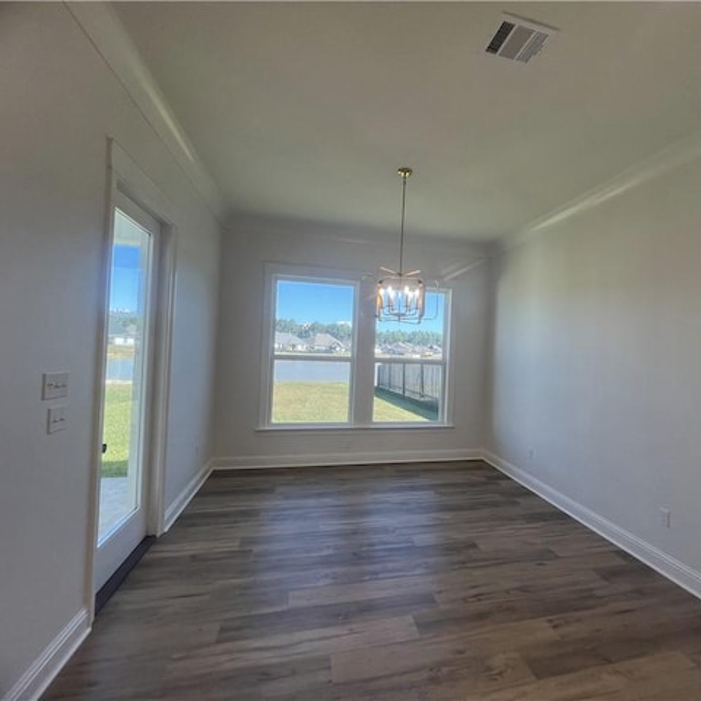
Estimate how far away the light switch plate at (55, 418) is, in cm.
159.3
